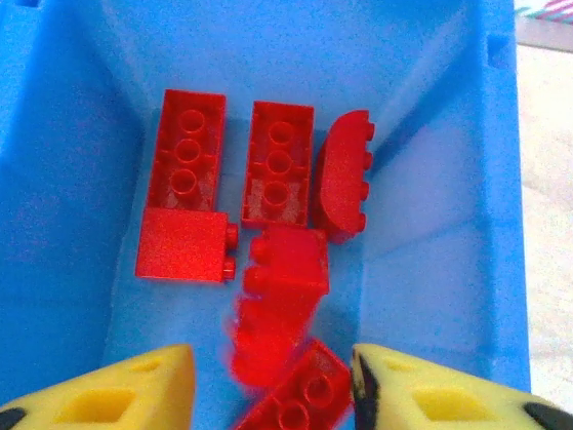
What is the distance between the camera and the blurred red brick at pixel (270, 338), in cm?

Approx. 15.1 centimetres

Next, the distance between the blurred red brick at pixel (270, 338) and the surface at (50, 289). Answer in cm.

Approx. 8.1 centimetres

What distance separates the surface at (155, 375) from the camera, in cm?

Approx. 7.4 centimetres

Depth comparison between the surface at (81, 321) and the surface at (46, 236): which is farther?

The surface at (81, 321)

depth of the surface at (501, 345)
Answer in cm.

Approx. 10.9 centimetres

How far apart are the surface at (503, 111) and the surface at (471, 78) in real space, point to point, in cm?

Approx. 1.6 centimetres

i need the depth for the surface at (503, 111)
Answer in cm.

Approx. 12.8 centimetres

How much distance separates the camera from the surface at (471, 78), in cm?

Approx. 13.5 centimetres

